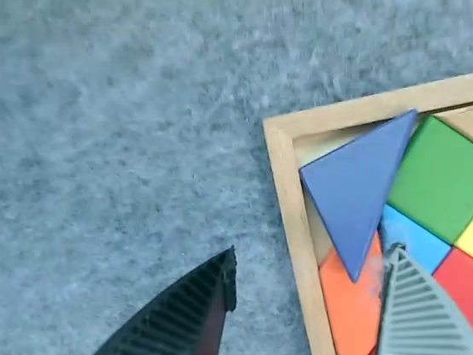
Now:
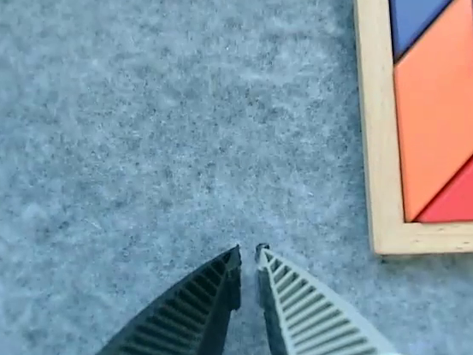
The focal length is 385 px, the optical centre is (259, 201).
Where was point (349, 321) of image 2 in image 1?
on the gripper
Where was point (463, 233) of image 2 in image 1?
out of view
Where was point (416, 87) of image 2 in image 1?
[338, 284]
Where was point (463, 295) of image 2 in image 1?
out of view
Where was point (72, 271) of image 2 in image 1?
out of view
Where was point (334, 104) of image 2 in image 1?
[278, 286]
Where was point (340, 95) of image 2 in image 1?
[281, 279]
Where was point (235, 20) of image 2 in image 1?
[185, 227]
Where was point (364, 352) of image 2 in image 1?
on the gripper
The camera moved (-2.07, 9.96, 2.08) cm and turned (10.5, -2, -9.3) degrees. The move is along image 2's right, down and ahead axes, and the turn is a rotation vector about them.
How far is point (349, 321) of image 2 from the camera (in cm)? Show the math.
Match in image 1: it moves with the camera, so can't triangulate
Depth ≈ 9.3 cm
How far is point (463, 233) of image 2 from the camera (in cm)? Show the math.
Match in image 1: out of view, so can't triangulate
Depth ≈ 11.7 cm
